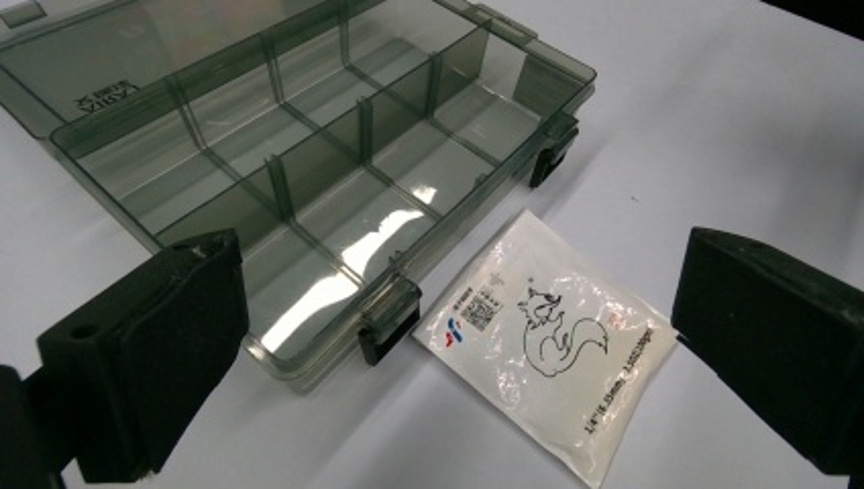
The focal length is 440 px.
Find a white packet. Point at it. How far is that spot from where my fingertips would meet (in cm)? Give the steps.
Where the fingertips would meet: pixel (471, 252), depth ≈ 11.2 cm
White packet: pixel (553, 341), depth ≈ 17.5 cm
Forward = object depth - fingertip depth = 17.5 - 11.2 = 6.3 cm
Right of the fingertips ≈ 3.8 cm
Down from the fingertips ≈ 3.6 cm
Total distance = √(forward² + right² + down²) = √(6.3² + 3.8² + 3.6²) = 8.2 cm
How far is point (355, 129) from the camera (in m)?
0.19
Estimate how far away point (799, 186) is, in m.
0.25
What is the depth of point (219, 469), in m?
0.14
